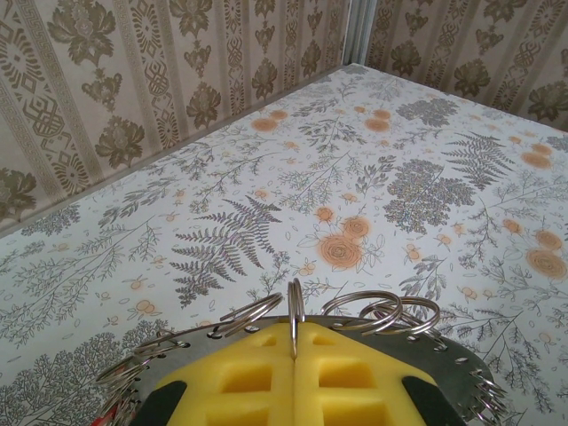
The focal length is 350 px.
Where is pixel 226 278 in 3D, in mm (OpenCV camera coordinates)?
(-57, 62, 330)

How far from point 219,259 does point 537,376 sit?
0.290 m

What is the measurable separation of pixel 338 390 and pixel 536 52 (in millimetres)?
746

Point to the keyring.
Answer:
(419, 326)

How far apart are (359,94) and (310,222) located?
0.358 metres

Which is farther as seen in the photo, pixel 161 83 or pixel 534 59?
pixel 534 59

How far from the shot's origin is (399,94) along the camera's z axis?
0.650 meters

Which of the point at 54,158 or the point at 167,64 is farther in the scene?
the point at 167,64

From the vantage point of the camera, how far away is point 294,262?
348 millimetres

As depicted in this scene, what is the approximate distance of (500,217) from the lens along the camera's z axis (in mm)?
412

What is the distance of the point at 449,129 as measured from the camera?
564 millimetres

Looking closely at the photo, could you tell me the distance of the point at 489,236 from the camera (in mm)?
388

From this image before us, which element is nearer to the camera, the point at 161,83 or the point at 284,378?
the point at 284,378

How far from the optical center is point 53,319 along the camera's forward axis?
0.290 metres

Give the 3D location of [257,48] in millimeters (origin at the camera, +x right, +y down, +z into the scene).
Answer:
(-48, -272, 566)

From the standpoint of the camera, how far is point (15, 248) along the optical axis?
34.1 cm

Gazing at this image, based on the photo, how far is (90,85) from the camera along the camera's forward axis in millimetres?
385

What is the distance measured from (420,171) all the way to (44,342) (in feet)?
1.493
